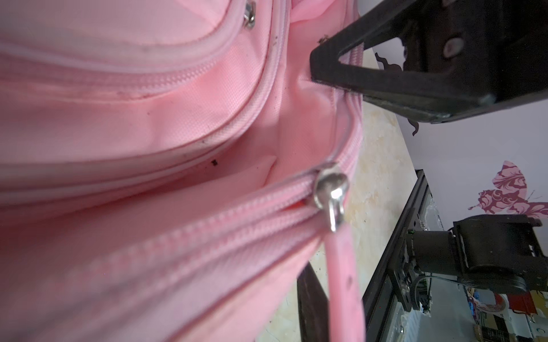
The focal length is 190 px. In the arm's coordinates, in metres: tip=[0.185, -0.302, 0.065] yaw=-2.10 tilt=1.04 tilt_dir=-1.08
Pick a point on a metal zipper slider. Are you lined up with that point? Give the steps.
Metal zipper slider: pixel (246, 18)
Where the gripper would land, going straight down: (275, 273)
Offset right in the image ≈ -0.038 m
Offset up in the image ≈ 0.111 m
Image right, in the arm's axes = (cos(yaw), sin(yaw)) = (cos(-2.10), sin(-2.10)) = (-0.505, -0.863)
Image up, in the arm's axes = (-sin(yaw), cos(yaw)) = (0.863, -0.505)
Move = offset right * image right + offset up * image up = -0.038 * (-0.505, -0.863) + 0.111 * (0.863, -0.505) = (0.115, -0.023) m
New position = tip + move = (0.185, -0.302) + (0.115, -0.023) = (0.300, -0.325) m
Distance to move = sqrt(0.115^2 + (-0.023)^2) = 0.117 m
Lined up (within 0.02 m)? 0.117 >= 0.02, so no
